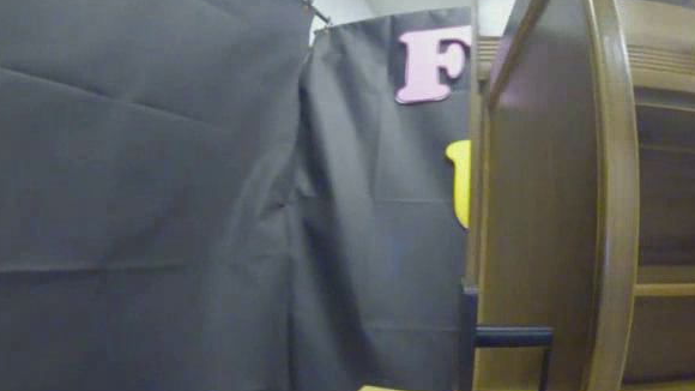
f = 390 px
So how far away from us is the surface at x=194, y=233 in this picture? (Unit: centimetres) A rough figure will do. 97cm.
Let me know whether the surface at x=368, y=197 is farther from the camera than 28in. Yes.
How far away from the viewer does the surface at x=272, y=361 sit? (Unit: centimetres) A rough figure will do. 112cm.
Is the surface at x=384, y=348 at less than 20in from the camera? No.
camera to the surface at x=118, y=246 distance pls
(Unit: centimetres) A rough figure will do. 75cm.
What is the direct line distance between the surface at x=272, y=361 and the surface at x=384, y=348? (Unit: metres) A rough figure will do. 0.37m.
